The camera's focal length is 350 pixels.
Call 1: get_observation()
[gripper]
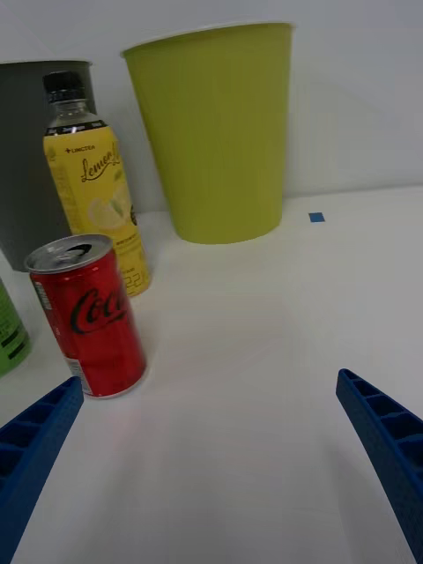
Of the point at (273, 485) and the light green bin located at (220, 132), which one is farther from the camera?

light green bin located at (220, 132)

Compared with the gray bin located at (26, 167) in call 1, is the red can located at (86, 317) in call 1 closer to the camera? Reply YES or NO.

YES

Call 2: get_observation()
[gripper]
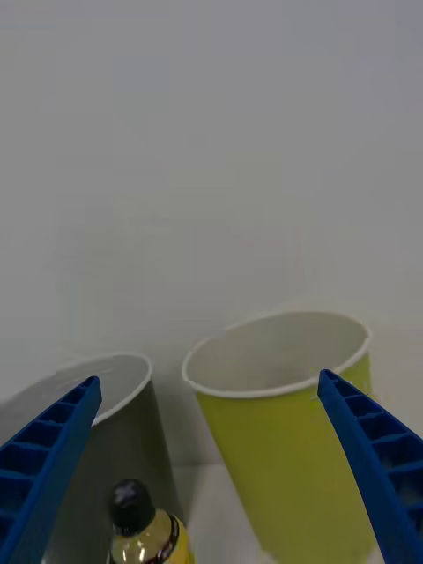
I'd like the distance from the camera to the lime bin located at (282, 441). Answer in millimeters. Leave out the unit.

309

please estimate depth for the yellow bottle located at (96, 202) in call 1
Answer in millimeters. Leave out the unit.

306

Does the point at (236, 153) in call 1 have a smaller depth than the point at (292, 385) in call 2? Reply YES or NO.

NO

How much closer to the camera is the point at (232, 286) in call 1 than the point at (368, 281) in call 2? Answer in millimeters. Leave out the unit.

85

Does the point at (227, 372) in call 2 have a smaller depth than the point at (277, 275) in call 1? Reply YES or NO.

NO

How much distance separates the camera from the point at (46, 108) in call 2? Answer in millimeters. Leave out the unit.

481

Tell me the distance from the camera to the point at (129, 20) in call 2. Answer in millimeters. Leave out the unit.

431

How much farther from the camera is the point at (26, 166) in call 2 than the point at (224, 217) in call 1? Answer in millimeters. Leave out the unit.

71

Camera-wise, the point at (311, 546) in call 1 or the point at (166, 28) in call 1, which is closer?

point at (311, 546) in call 1

